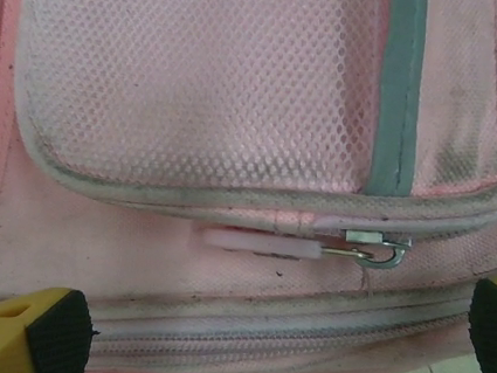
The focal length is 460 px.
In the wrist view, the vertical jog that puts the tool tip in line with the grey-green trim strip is 0.028 m up.
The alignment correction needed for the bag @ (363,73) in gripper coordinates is 0.018 m right and 0.041 m up.
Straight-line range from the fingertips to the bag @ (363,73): 0.051 m.
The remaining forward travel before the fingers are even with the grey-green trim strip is 0.011 m.
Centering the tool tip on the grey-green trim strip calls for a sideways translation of 0.024 m right.
